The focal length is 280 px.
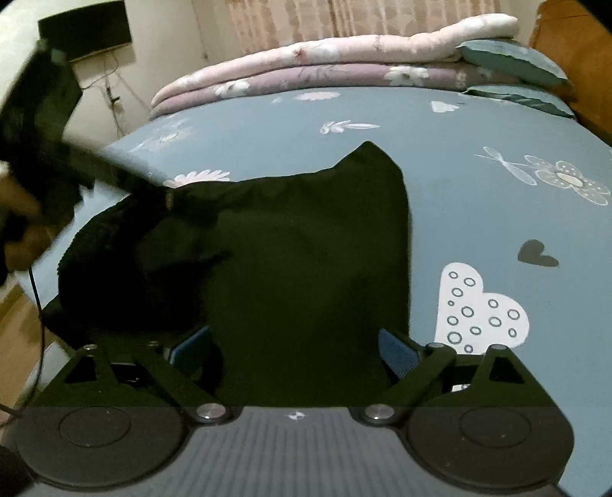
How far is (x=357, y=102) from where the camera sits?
649 millimetres

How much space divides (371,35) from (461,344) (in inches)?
44.44

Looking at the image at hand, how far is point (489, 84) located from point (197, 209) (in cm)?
103.5

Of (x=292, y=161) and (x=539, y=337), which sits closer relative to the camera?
(x=539, y=337)

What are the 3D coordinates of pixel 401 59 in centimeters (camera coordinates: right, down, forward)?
(36.7, -73.8, 78.1)

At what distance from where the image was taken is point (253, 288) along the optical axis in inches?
7.28

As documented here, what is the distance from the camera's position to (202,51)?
2028 millimetres

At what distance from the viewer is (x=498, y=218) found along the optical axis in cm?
22.6

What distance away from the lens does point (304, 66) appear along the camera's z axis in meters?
0.95

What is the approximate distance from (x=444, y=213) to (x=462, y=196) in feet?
0.14

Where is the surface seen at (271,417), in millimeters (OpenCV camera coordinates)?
(-6, 32, 54)

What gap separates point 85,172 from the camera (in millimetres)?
111

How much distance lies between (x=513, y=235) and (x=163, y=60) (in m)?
2.60

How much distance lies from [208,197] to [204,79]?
1.29m

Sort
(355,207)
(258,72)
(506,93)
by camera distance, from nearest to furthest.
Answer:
(355,207) → (506,93) → (258,72)

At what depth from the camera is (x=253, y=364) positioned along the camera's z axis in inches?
6.00

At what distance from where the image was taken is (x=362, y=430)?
50 mm

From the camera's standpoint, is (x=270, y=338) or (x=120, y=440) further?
(x=270, y=338)

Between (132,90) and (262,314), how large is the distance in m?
2.28

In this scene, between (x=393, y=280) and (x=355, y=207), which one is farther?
(x=355, y=207)

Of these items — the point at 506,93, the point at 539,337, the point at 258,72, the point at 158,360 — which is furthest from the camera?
the point at 258,72

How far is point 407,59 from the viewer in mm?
775

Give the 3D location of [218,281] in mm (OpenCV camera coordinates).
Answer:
(-55, 11, 191)
